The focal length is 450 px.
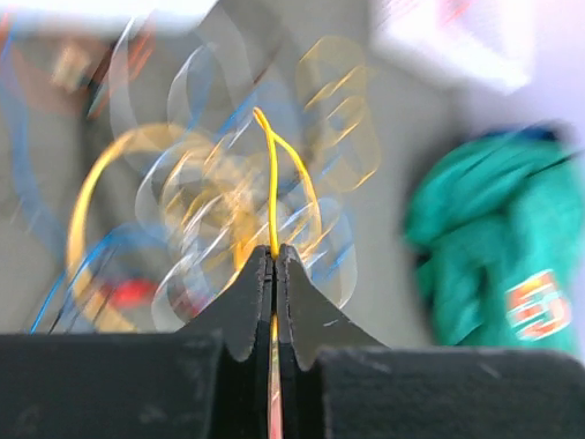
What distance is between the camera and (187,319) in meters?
0.372

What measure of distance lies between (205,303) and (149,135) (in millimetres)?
147

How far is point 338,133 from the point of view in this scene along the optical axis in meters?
0.524

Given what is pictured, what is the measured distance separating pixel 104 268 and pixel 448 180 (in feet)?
1.451

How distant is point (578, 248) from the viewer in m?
0.596

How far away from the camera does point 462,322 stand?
1.908 ft

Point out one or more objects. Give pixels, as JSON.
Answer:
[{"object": "yellow strand", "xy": [274, 179]}]

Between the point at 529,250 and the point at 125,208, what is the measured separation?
0.465m

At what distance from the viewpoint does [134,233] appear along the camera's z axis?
0.343m

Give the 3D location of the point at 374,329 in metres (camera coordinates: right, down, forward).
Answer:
(0.097, 0.131, 0.549)

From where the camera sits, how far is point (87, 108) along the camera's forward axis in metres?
0.322

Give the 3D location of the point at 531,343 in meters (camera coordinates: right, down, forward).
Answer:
(0.018, 0.009, 0.035)

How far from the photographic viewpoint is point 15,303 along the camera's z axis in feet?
0.941

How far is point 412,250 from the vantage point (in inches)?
24.29

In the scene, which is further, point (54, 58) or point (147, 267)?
point (147, 267)

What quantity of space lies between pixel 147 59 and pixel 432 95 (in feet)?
1.531

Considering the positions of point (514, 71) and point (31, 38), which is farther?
point (514, 71)
